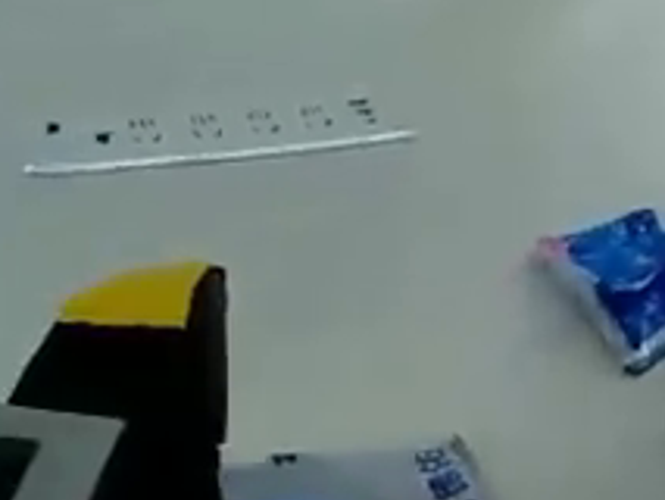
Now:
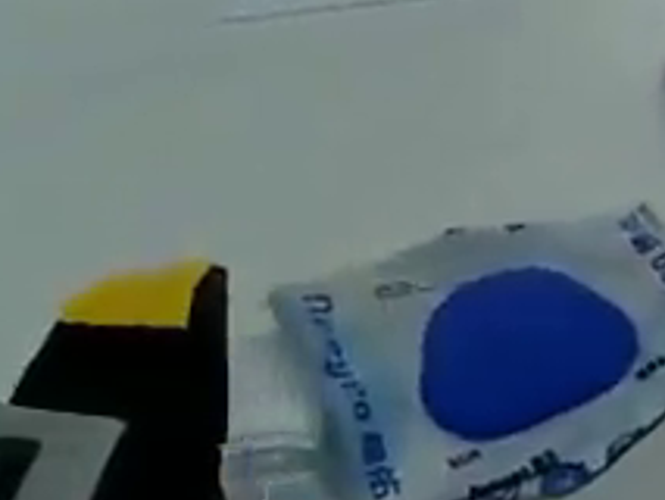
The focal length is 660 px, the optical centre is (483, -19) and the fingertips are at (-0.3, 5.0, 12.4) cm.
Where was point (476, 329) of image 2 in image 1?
out of view
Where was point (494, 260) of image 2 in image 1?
[254, 495]
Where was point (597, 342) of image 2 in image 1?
out of view
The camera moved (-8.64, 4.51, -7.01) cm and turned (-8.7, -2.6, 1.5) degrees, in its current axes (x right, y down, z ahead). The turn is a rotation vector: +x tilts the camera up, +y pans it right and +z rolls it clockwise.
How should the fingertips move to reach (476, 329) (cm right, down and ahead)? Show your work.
Match in image 1: out of view, so can't triangulate
Estimated depth ≈ 26.2 cm
Right of the camera ≈ -0.3 cm
Down from the camera ≈ 15.4 cm
Offset = (right, down, depth) - fingertips = (-0.3, 15.4, 26.2) - (-0.3, 5.0, 12.4) = (0.0, 10.4, 13.8) cm
Between the fingers? no
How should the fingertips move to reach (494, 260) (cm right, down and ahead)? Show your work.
Match in image 1: (254, 495)
Lens distortion: too large to triangulate
Estimated depth ≈ 29.6 cm
Right of the camera ≈ 0.5 cm
Down from the camera ≈ 13.4 cm
Offset = (right, down, depth) - fingertips = (0.5, 13.4, 29.6) - (-0.3, 5.0, 12.4) = (0.8, 8.4, 17.2) cm
Between the fingers? no
